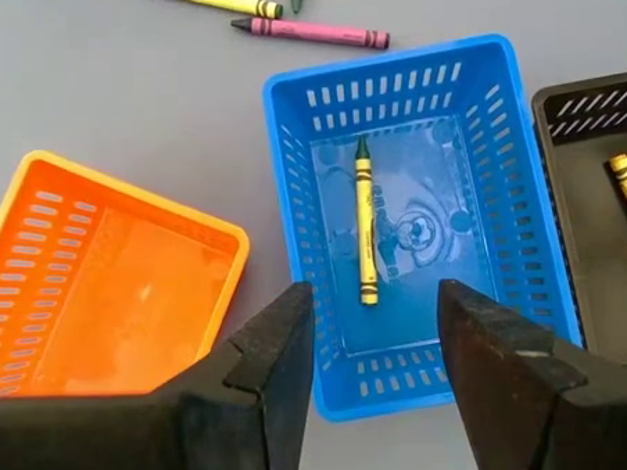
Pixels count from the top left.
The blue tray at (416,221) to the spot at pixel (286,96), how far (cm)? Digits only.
9.6
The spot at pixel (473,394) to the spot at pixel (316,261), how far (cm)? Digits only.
14.6
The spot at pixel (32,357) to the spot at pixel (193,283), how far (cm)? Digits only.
9.5
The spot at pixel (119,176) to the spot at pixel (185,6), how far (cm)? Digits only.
10.8
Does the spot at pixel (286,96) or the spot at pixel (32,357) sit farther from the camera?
spot at pixel (32,357)
